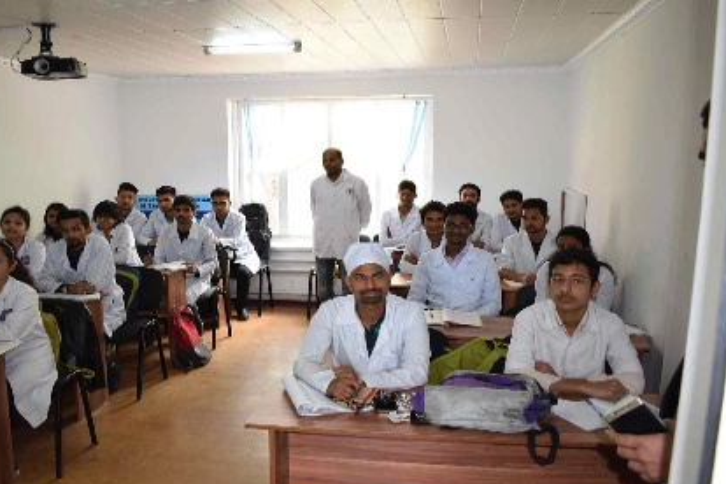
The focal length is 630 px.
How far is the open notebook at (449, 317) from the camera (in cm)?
372.9
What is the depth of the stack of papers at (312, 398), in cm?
231.6
